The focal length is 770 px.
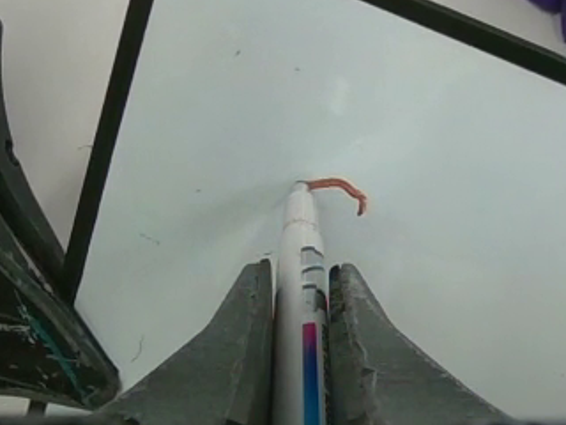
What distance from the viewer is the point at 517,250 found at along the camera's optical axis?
0.613 ft

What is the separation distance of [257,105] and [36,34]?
241 millimetres

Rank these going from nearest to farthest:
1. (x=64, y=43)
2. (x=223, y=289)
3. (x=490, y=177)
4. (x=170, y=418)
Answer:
(x=170, y=418)
(x=490, y=177)
(x=223, y=289)
(x=64, y=43)

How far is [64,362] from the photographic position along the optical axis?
0.234 metres

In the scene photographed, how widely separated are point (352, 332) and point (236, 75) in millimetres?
101

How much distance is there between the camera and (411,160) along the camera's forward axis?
188mm

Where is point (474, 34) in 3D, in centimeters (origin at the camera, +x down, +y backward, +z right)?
(-4.1, -17.5, 4.5)

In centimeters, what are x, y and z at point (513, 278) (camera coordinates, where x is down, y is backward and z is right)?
(1.7, -18.9, 5.8)

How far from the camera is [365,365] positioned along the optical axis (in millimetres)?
94

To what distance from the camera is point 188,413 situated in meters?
0.079

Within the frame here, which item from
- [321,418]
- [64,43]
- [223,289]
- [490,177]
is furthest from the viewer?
[64,43]

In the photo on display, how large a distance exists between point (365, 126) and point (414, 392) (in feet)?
0.364

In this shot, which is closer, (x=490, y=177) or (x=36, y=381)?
(x=490, y=177)

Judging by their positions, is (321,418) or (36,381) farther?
(36,381)

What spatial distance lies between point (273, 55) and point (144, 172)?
4.9 centimetres

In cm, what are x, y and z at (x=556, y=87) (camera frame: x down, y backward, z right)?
(-2.9, -17.3, 6.3)

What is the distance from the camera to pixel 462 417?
77 mm

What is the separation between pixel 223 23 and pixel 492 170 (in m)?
0.075

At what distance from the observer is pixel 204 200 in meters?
0.206

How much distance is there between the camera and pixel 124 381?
0.240 metres

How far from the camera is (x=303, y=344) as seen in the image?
119mm

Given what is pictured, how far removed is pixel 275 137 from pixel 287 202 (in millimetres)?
21

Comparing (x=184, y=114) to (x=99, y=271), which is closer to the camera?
(x=184, y=114)
